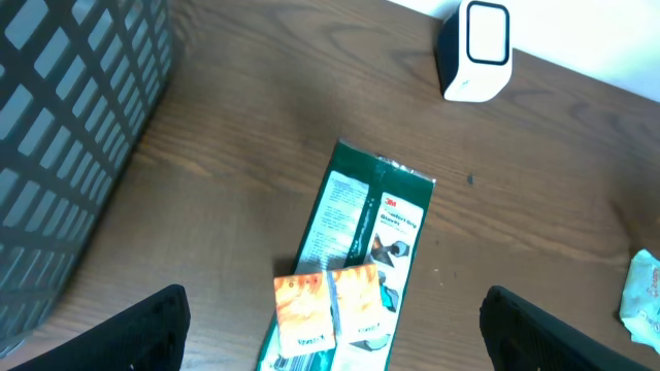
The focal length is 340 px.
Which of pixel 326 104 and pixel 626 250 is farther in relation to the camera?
pixel 626 250

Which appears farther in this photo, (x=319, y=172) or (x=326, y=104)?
(x=326, y=104)

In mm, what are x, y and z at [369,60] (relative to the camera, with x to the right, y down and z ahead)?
(53, -185, 489)

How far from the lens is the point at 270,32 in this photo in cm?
45.9

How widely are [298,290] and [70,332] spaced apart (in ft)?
0.707

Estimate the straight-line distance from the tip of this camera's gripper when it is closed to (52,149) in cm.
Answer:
22.1

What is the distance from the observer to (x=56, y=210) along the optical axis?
0.244 meters

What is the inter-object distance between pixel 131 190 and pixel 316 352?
0.861ft

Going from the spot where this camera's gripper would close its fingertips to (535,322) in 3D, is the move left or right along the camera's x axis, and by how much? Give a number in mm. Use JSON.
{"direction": "right", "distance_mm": 45}

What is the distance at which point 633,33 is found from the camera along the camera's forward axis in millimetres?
518

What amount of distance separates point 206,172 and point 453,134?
1.127 feet

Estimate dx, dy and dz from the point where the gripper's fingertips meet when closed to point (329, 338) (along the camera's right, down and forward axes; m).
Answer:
(-0.003, 0.116, 0.234)

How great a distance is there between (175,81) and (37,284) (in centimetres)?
25.5

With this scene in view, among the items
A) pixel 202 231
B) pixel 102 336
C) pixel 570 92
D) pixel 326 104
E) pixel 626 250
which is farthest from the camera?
pixel 570 92

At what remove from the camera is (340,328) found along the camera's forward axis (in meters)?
0.338

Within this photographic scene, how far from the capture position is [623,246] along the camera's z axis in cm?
51.5

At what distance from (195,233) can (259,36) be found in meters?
0.275

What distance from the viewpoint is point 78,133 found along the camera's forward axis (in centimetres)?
23.5

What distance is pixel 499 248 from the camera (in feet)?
1.496

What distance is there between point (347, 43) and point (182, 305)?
467 mm

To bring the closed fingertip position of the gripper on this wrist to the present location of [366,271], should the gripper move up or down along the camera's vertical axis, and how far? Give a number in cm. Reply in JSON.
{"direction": "down", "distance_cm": 5.7}

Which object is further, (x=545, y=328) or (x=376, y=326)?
(x=376, y=326)

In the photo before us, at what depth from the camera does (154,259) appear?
346 mm

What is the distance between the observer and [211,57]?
1.397ft

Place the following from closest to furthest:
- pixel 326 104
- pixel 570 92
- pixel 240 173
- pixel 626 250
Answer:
pixel 240 173 < pixel 326 104 < pixel 626 250 < pixel 570 92

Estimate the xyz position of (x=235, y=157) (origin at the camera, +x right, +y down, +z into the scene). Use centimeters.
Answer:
(-11.6, -3.5, 39.8)

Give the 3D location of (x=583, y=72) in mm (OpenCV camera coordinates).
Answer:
(458, -209, 606)
